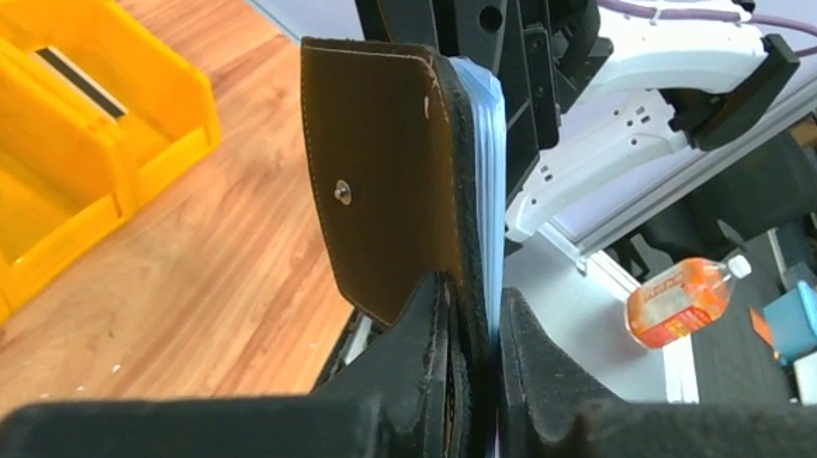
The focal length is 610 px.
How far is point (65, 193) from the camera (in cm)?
47.3
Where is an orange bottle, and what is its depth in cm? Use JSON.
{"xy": [677, 304], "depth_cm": 91.4}
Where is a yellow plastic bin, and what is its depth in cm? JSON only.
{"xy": [48, 13], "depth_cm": 50.2}
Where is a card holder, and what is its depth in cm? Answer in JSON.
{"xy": [387, 111], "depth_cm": 13.3}
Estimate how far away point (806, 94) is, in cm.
79.3
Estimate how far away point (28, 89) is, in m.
0.423
